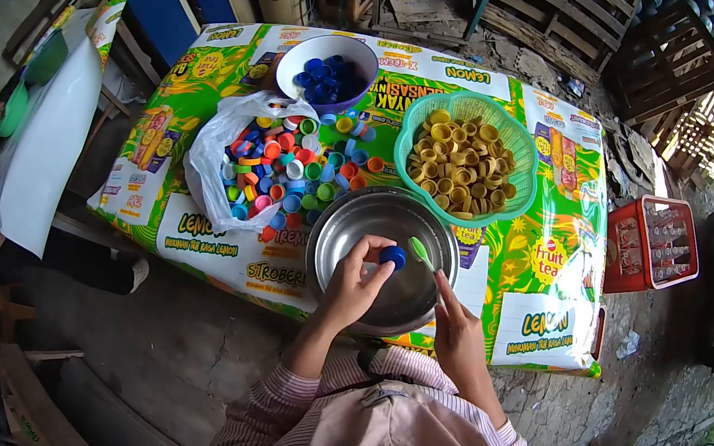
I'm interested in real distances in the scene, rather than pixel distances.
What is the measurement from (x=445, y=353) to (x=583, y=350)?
402 mm

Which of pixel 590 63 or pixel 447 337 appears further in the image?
pixel 590 63

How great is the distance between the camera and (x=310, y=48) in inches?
22.05

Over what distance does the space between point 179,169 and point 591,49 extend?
2.597m

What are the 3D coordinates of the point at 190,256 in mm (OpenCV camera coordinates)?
(-332, 68, 509)

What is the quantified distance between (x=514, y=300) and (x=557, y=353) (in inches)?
6.59

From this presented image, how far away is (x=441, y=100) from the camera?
49.5 centimetres

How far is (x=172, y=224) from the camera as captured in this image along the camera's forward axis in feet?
1.708

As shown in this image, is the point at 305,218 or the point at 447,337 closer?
the point at 447,337

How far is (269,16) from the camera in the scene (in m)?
1.614

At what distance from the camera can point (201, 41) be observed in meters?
0.677

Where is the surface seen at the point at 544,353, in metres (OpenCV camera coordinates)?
(0.359, 0.259, 0.439)

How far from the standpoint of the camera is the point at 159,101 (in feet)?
2.058

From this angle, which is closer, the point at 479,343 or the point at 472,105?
the point at 479,343

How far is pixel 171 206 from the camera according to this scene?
0.536 m

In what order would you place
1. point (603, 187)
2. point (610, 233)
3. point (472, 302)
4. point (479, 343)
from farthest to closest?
1. point (610, 233)
2. point (603, 187)
3. point (472, 302)
4. point (479, 343)

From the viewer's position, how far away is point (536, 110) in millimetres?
577

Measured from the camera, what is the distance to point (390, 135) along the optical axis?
22.23 inches

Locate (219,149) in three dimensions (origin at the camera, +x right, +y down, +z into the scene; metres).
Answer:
(-0.251, -0.131, 0.476)

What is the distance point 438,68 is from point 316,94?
11.83 inches

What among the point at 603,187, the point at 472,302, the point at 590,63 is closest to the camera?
the point at 472,302

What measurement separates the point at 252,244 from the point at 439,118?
1.396 feet

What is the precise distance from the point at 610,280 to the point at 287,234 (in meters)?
0.920
